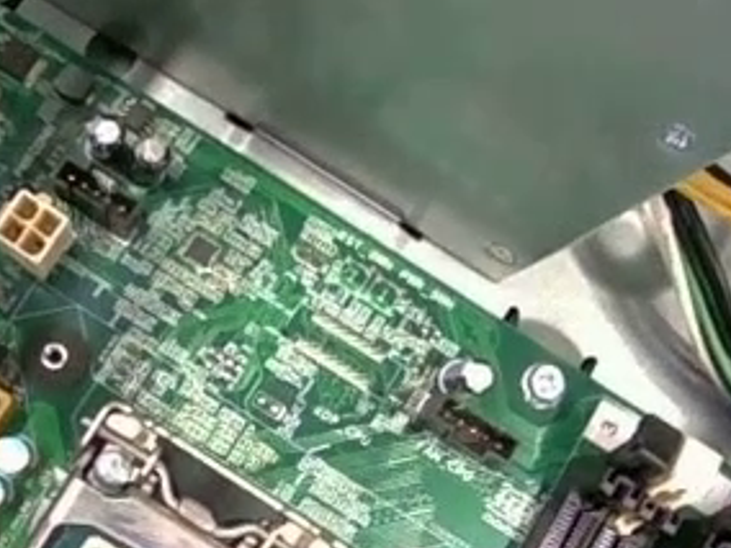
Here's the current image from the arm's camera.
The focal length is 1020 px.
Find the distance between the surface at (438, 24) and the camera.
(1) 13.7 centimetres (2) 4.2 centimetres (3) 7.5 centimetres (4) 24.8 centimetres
1
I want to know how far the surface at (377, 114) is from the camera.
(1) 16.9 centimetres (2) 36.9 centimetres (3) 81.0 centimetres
1
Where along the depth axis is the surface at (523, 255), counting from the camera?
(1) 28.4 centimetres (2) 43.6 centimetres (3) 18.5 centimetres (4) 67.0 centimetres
3
